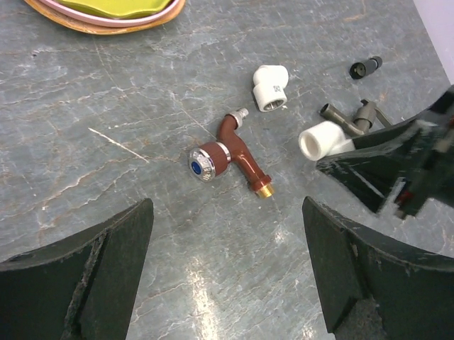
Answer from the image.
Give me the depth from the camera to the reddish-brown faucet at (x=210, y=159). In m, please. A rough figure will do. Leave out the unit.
0.28
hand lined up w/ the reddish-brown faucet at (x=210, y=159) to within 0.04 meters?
No
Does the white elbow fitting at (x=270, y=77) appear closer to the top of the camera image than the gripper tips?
Yes
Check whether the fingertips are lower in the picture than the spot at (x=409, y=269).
No
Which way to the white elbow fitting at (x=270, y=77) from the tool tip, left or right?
right
